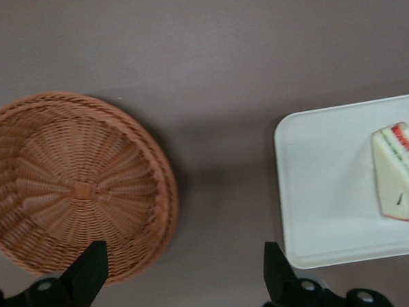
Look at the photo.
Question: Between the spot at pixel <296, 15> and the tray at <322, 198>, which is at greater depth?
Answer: the tray at <322, 198>

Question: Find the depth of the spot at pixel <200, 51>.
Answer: 369 mm

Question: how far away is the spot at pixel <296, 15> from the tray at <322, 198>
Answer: 272 mm

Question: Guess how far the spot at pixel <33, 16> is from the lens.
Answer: 361 mm

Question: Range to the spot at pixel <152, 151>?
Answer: 342 mm

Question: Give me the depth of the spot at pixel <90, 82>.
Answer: 380 mm

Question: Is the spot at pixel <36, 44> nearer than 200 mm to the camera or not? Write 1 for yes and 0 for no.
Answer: 0

